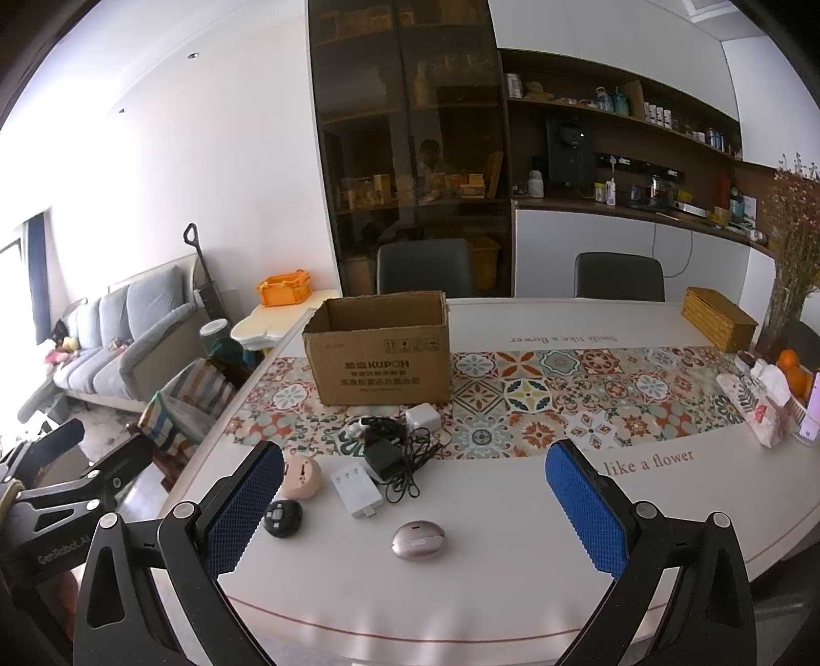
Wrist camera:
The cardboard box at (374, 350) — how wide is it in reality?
About 22.4 cm.

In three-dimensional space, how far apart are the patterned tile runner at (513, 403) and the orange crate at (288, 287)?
About 151.4 cm.

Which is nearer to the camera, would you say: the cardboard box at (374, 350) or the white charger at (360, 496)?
The white charger.

